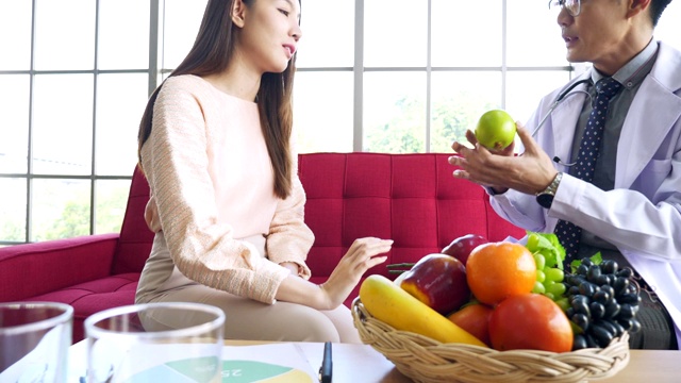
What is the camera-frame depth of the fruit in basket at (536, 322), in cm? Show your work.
Edge pixels: (488, 327), (572, 328)
Physical span across the view ≈ 9.6 cm
Apparent span = √((572 − 488)² + (328 − 327)²) = 84 px
Focal length ≈ 490 px
Distance = focal length × physical span ÷ apparent span = 490 × 9.6 ÷ 84 = 56.0 cm
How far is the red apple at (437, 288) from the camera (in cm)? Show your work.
Edge pixels: (414, 263), (468, 300)
Physical span across the view ≈ 8.8 cm
Apparent span = √((468 − 414)² + (300 − 263)²) = 65 px
Distance = focal length × physical span ÷ apparent span = 490 × 8.8 ÷ 65 = 66.3 cm
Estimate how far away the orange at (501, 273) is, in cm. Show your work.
Edge pixels: (466, 273), (537, 273)
Physical span across the view ≈ 8.8 cm
Apparent span = 537 − 466 = 71 px
Distance = focal length × physical span ÷ apparent span = 490 × 8.8 ÷ 71 = 60.7 cm
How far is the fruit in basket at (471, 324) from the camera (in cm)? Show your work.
Edge pixels: (448, 316), (489, 344)
Physical span across the view ≈ 6.4 cm
Apparent span = √((489 − 448)² + (344 − 316)²) = 50 px
Distance = focal length × physical span ÷ apparent span = 490 × 6.4 ÷ 50 = 62.7 cm
